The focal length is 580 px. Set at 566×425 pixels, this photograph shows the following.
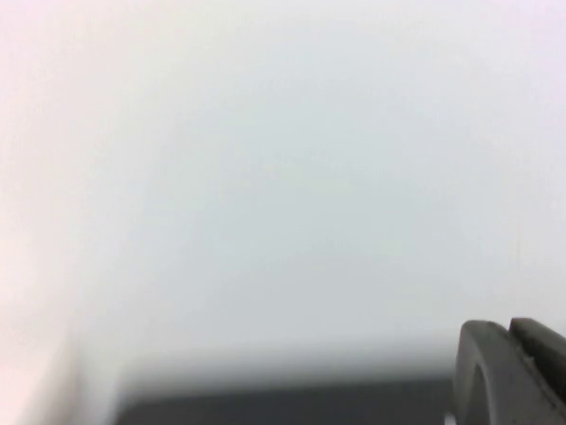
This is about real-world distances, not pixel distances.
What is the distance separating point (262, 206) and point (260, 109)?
8.8cm

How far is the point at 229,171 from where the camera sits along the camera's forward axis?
51.5cm

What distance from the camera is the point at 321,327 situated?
571mm

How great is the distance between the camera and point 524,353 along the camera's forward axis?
0.100 m

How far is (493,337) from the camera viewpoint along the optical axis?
10.3 cm

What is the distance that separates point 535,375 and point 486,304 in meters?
0.508

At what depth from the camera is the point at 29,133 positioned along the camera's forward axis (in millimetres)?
496

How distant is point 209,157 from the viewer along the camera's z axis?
1.673ft

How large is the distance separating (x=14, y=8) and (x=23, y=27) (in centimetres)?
1.6

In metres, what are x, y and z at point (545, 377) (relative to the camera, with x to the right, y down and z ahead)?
(0.043, 0.027, 0.096)

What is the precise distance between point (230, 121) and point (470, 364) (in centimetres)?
41.5

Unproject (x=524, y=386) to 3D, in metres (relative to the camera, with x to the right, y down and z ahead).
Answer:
(0.036, 0.026, 0.087)

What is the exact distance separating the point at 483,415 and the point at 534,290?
0.515 meters

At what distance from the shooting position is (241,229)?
1.750ft

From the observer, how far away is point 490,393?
0.290ft

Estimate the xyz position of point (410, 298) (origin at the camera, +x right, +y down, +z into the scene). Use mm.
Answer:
(125, 84, 564)

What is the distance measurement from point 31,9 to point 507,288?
1.611 ft

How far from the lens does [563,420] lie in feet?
0.259
